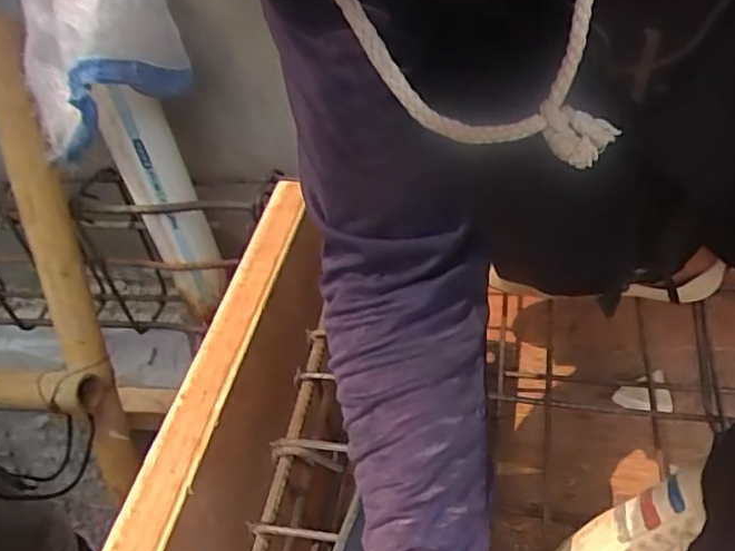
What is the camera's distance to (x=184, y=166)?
0.903m

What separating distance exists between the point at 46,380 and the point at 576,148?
882 millimetres

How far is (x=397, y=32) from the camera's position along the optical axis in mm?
307

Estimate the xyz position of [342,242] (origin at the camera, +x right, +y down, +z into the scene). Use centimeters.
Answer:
(-1.3, -1.9, 36.5)

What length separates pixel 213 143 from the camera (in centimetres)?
89.2

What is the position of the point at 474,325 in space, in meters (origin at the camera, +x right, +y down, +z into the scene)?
(0.065, 0.030, 0.370)

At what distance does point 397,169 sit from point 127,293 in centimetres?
92.5

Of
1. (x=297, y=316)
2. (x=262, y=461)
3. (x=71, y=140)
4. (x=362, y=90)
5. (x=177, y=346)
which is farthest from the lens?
(x=177, y=346)

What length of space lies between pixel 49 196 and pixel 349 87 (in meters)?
0.706

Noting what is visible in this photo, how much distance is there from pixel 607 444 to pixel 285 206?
435mm

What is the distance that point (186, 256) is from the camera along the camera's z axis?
936 mm

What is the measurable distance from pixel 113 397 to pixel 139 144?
0.385 meters

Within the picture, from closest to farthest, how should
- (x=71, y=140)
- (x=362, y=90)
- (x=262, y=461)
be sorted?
(x=362, y=90) → (x=262, y=461) → (x=71, y=140)

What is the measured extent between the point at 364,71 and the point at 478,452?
0.674ft

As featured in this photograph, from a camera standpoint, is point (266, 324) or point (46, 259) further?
point (46, 259)

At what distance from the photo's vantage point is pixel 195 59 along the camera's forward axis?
33.77 inches

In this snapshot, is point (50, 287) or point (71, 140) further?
point (50, 287)

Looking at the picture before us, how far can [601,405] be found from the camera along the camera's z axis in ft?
2.062

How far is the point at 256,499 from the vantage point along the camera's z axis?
569 mm

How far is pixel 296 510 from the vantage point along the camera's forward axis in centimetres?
60.3

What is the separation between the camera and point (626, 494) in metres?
0.549

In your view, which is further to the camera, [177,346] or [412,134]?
[177,346]

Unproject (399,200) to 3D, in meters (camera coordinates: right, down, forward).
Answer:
(0.018, -0.040, 0.342)
